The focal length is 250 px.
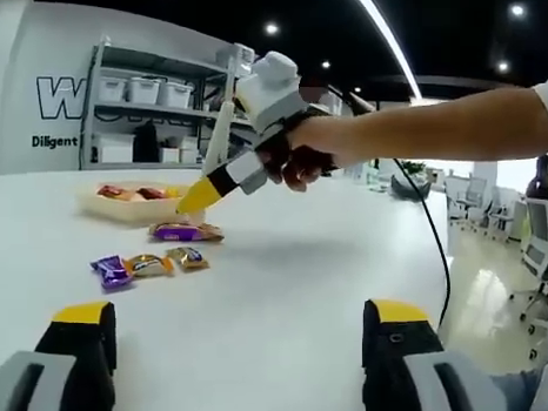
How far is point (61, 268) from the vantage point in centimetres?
15.9

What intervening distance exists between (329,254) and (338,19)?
3.616 metres

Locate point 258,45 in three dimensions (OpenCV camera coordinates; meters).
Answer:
(-0.161, -2.357, 3.112)

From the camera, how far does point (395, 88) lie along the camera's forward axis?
438.7 centimetres

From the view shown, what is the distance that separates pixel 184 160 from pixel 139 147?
1.599ft

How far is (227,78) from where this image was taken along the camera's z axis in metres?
2.442

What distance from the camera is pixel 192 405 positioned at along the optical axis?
81mm

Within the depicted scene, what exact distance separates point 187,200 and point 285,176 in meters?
0.116

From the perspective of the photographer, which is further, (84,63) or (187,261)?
(84,63)

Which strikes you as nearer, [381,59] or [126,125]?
[126,125]

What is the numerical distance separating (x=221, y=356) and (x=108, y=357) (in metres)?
0.066

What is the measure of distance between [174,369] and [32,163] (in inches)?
101.40

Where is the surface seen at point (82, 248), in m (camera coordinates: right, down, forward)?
(-0.205, 0.050, 0.209)

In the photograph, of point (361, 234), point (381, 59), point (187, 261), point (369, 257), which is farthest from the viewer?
point (381, 59)

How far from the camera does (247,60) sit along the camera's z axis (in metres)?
2.620

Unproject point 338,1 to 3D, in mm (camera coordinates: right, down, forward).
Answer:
(908, -2477, 2230)

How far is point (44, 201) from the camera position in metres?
0.339

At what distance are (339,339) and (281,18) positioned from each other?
145.57 inches

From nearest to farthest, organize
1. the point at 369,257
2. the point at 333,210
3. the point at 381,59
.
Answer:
1. the point at 369,257
2. the point at 333,210
3. the point at 381,59

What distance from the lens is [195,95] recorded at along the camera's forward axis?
2.595 metres

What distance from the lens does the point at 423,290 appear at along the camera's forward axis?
8.18 inches

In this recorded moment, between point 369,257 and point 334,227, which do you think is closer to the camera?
point 369,257

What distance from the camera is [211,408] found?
0.082m
